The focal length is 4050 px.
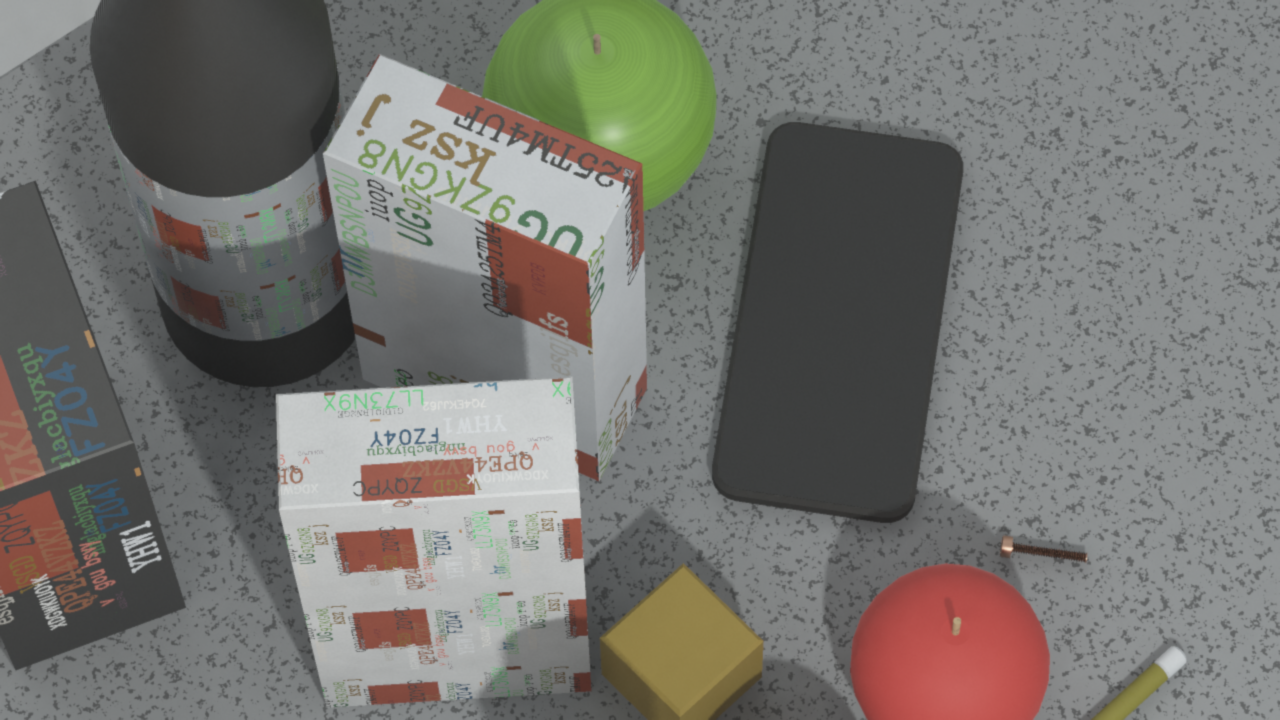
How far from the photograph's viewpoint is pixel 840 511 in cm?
140.1

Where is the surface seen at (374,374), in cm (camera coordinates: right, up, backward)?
(-9.3, -0.5, -142.0)

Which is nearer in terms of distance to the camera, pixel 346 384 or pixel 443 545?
pixel 443 545

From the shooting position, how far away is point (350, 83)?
58.22 inches

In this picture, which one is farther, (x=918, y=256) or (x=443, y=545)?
(x=918, y=256)

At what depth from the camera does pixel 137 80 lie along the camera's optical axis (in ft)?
4.103

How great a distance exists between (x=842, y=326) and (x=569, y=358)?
13.9 centimetres

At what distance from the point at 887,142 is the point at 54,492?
35.1 centimetres

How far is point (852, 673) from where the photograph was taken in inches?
53.07

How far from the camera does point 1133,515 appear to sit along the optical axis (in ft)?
4.614

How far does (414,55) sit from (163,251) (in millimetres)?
172

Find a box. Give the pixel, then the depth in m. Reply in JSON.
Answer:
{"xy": [437, 539], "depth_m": 1.246}

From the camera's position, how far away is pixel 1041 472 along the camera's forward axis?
1413 mm

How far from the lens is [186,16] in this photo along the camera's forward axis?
122.5 cm

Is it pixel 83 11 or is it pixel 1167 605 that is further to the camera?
pixel 83 11

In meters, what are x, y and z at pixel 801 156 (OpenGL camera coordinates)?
(0.058, 0.073, -1.456)

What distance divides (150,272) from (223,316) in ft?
0.115

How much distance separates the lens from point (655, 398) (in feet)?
4.679

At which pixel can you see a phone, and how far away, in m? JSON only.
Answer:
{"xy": [838, 323], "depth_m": 1.428}
